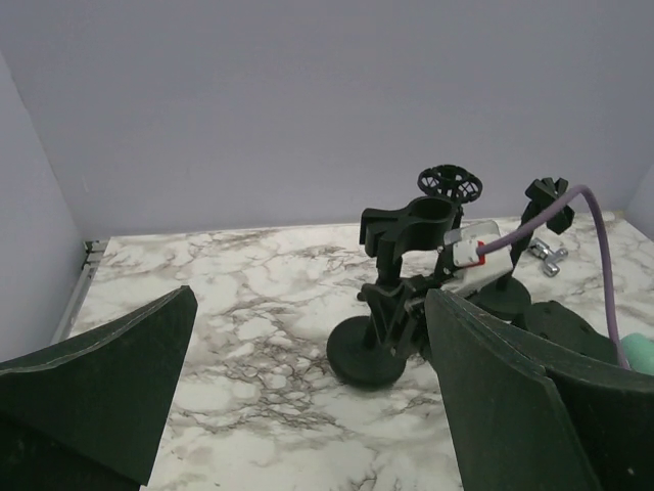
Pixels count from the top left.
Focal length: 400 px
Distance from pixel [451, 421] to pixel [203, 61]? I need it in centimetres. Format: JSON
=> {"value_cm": 63.4}
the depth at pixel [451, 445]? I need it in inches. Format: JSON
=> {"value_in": 18.8}
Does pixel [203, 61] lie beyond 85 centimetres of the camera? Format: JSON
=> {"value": false}
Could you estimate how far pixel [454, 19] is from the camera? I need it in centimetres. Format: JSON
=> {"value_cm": 62.0}
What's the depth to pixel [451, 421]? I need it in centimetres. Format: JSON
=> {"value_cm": 12.1}
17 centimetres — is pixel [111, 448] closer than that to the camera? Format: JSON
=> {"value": true}
